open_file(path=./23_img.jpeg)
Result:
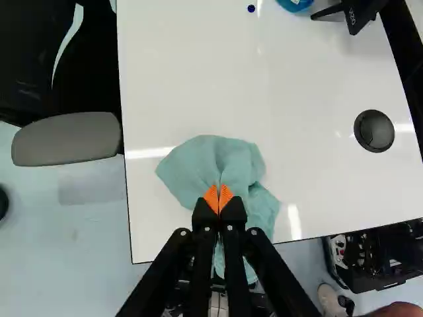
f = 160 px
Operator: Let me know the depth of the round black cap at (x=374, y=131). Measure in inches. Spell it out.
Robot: Twelve inches
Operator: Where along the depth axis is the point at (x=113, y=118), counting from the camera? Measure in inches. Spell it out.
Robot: Twelve inches
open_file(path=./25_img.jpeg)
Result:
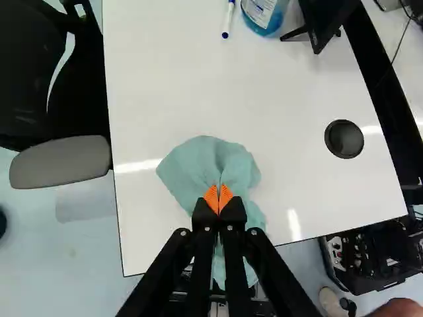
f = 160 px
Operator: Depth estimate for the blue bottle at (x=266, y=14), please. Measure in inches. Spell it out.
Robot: Thirteen inches
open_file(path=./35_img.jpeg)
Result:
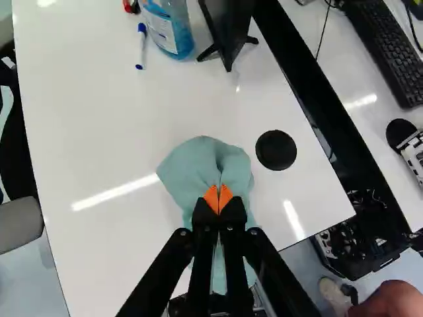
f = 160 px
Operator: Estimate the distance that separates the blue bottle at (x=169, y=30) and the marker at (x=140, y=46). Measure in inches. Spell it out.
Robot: Four inches
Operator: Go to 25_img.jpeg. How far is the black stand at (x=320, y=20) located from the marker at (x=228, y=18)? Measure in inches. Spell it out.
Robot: Eight inches
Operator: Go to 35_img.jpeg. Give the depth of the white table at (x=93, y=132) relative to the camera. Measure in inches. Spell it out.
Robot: Thirteen inches
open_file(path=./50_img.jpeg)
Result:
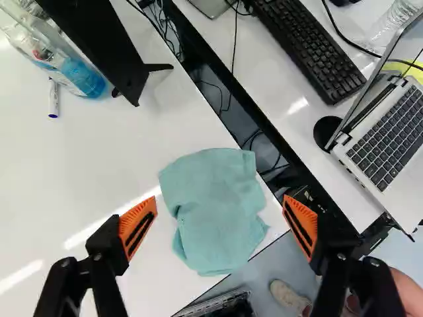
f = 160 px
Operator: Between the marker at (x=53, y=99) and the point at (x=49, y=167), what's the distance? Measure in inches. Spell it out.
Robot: Six inches
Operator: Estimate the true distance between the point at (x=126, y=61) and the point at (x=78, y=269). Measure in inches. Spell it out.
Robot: Eleven inches
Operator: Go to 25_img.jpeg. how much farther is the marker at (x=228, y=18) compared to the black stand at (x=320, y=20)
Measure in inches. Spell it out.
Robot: Three inches
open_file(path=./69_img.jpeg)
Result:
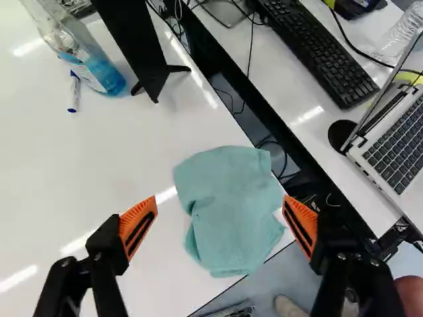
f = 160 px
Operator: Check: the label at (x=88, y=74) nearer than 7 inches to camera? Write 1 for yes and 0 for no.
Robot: 0
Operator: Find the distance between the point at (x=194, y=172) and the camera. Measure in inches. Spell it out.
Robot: Twelve inches
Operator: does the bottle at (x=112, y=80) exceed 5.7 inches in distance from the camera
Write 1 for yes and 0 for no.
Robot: 1
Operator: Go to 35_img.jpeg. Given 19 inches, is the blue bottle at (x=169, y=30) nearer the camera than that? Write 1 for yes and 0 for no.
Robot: 1
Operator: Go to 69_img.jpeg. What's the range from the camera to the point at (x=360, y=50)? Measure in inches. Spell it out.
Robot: Sixteen inches
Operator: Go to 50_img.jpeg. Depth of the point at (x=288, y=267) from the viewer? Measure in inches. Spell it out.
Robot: Forty inches
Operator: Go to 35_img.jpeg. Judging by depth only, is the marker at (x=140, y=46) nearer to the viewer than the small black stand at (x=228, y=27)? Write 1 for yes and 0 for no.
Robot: 0
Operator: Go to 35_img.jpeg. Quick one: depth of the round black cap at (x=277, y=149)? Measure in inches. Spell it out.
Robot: Thirteen inches
